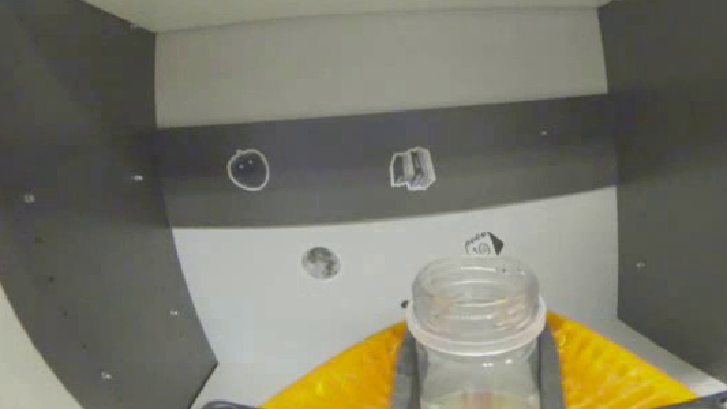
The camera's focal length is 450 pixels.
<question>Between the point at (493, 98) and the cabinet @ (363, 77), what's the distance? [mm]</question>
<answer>roughly 145 mm</answer>
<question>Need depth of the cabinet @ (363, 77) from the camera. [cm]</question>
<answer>roughly 44 cm</answer>
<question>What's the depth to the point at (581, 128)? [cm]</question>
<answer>roughly 45 cm</answer>
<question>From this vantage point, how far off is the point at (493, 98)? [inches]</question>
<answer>roughly 18 in</answer>
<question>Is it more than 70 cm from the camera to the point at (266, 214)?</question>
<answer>no</answer>
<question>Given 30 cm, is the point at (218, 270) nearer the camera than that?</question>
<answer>no</answer>
